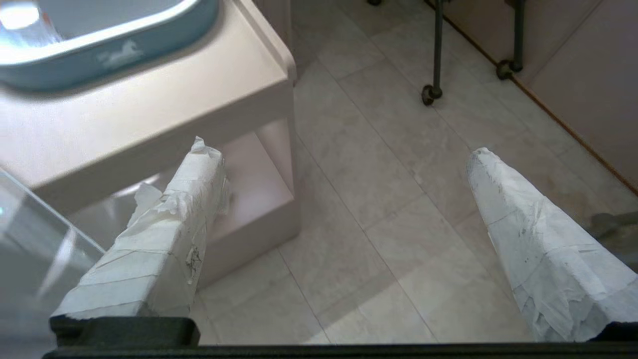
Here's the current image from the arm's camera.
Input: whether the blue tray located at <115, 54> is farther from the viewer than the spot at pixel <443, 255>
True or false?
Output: false
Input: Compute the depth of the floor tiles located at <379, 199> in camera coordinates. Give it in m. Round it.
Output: 1.42 metres
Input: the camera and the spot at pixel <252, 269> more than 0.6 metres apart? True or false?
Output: true
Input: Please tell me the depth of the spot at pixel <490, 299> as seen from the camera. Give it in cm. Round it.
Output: 125 centimetres
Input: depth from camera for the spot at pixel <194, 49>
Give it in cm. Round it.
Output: 50 centimetres
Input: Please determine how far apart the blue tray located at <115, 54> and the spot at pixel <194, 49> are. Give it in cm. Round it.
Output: 11 centimetres
